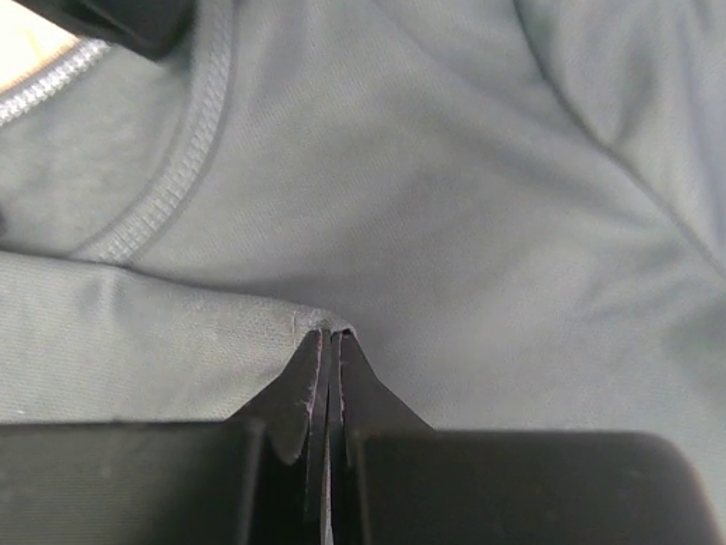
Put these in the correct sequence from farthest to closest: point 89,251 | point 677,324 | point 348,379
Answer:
point 677,324, point 89,251, point 348,379

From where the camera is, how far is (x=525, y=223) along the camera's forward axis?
0.186 meters

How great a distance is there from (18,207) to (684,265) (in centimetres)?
22.0

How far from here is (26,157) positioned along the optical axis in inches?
6.65

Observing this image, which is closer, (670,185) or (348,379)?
(348,379)

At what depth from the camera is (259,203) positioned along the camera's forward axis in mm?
176

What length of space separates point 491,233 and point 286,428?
0.395 feet

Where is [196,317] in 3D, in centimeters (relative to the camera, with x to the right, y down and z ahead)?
(-5.3, 1.4, 17.3)

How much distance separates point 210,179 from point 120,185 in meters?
0.029

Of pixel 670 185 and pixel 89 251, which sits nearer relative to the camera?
pixel 89 251

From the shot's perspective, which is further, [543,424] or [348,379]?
[543,424]

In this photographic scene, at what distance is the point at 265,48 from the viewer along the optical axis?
0.177 metres

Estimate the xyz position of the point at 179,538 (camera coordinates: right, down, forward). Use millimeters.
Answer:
(-10, 15, 30)

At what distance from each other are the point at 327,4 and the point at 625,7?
0.101 metres

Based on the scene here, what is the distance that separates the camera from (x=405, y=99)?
18.2cm

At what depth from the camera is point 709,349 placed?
0.192m

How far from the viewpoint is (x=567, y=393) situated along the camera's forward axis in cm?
18.7

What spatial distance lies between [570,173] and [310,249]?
0.297 feet

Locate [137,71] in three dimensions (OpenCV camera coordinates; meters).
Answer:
(-0.072, -0.064, 0.173)

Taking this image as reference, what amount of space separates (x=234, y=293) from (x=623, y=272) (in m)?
0.130

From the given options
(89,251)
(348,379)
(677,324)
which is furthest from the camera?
(677,324)

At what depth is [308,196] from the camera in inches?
7.01

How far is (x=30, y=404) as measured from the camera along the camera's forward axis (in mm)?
167
